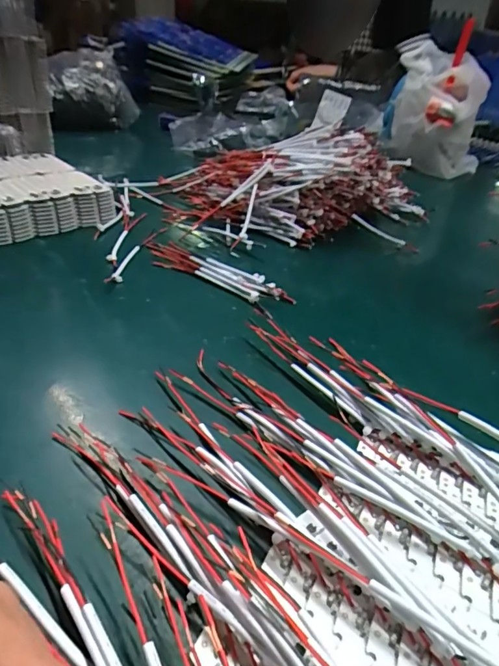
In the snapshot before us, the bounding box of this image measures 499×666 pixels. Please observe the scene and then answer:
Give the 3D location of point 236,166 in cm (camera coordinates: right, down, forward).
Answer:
(-1.6, -20.9, 58.0)

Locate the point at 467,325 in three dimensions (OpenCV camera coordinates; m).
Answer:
(0.204, -0.007, 0.433)

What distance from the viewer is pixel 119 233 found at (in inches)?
20.83

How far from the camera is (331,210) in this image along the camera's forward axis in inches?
21.02

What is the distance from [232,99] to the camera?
1060 millimetres

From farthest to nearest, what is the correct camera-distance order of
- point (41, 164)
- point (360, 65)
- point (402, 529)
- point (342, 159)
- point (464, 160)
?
point (360, 65) > point (464, 160) > point (41, 164) > point (342, 159) > point (402, 529)

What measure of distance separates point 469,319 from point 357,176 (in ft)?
0.681

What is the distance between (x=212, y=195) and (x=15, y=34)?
0.306 meters

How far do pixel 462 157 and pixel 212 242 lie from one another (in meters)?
0.509

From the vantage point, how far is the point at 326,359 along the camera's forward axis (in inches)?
13.36

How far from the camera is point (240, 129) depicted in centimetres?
77.0

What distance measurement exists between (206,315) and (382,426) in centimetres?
18.2

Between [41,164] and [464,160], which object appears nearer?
[41,164]

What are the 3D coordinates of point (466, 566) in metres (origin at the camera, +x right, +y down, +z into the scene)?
(0.101, 0.109, 0.215)

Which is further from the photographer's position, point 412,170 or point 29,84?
point 412,170

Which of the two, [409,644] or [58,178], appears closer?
[409,644]

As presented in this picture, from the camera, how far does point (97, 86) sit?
0.851 m

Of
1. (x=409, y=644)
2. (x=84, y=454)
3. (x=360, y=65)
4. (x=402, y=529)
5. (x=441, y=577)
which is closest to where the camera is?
(x=409, y=644)

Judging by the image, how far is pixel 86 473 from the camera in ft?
0.867

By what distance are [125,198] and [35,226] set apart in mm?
150

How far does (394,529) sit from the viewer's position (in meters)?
0.239

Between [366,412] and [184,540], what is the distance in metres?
0.143

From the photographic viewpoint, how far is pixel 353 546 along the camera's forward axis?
20.8 centimetres
